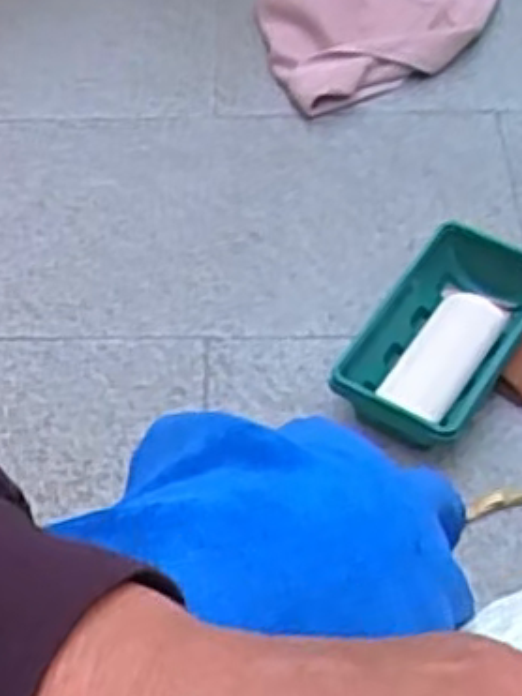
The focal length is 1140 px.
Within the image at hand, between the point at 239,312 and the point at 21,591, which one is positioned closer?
the point at 21,591

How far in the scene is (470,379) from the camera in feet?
3.239

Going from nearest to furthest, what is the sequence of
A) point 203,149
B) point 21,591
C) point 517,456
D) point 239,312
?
point 21,591 → point 517,456 → point 239,312 → point 203,149

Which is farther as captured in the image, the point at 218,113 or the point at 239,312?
the point at 218,113

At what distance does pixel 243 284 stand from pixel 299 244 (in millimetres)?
75

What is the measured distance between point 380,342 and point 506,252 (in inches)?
6.06

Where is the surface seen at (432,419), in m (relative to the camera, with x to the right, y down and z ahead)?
(0.141, 0.059, 0.958)

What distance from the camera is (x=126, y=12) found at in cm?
135.2

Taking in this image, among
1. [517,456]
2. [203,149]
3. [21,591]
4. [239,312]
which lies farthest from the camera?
[203,149]

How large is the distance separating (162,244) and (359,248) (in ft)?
0.630

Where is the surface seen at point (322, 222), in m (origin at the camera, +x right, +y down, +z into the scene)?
(0.060, -0.126, 1.142)

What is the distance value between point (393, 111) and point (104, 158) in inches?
12.40

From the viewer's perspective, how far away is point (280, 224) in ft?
3.734

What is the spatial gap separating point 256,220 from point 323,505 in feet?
2.464

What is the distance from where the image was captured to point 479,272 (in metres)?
1.054

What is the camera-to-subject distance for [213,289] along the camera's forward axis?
1088mm

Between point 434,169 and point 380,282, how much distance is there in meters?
0.156

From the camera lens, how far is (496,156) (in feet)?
3.921

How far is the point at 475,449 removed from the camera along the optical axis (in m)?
0.976

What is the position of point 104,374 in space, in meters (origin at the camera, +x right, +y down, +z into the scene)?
(-0.142, 0.024, 1.022)

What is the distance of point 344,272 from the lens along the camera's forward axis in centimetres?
110.8

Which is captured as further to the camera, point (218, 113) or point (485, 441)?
point (218, 113)

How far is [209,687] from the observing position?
22.8 centimetres
